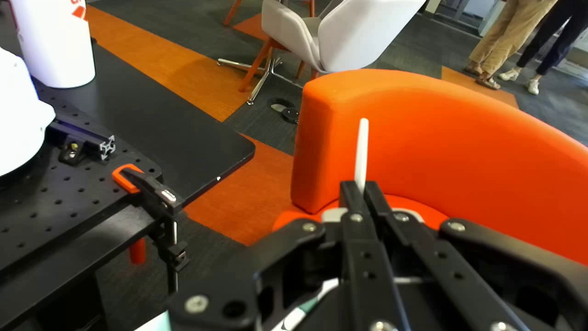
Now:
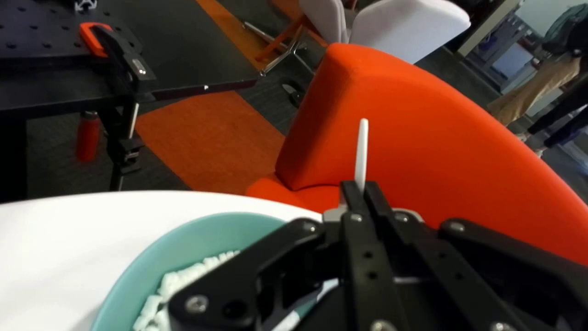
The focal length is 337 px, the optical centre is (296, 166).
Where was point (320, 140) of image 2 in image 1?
[322, 165]
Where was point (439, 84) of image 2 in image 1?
[411, 79]
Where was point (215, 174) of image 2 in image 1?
[238, 212]
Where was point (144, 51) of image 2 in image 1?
[163, 171]
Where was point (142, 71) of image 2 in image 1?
[173, 199]
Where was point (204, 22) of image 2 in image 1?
[196, 116]
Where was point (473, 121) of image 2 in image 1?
[453, 102]
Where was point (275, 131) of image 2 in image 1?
[279, 152]
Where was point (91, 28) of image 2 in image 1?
[120, 173]
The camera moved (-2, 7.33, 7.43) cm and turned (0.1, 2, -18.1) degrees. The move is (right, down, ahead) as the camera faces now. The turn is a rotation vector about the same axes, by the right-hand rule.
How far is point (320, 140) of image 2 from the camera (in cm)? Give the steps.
In image 1: (322, 165)
Lens distortion: small
With the camera's turn undone = (322, 165) rotated by (-0.1, -2, 18.1) degrees = (309, 172)
Shift in y = 172 - 140 = 32 px
Pixels from centre = 172 - 166 = 6 px
Depth = (focal length × move down - pixels from centre × move ahead) / shift = (337 × 7.33 - 6 × 7.43) / 32 = (2470.21 - 44.58) / 32 = 2425.63 / 32 = 75.8 cm
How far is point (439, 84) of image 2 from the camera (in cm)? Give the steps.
In image 1: (411, 79)
Lens distortion: small
With the camera's turn undone = (411, 79) rotated by (-0.1, -2, 18.1) degrees = (419, 118)
Shift in y = 118 - 84 = 34 px
Pixels from centre = 118 - 166 = -48 px
Depth = (focal length × move down - pixels from centre × move ahead) / shift = (337 × 7.33 - (-48) × 7.43) / 34 = (2470.21 - (-356.64)) / 34 = 2826.85 / 34 = 83.1 cm
